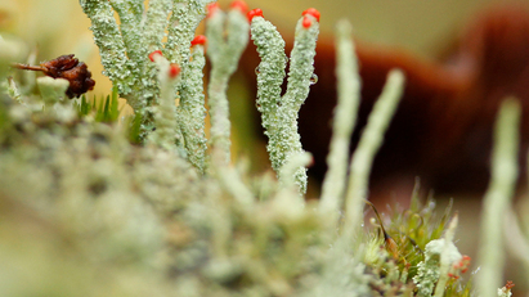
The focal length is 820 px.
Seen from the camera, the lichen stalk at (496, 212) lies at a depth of 0.056m.
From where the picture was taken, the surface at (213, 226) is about 0.057m away.
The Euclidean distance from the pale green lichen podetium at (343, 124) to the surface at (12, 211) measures 0.023m.
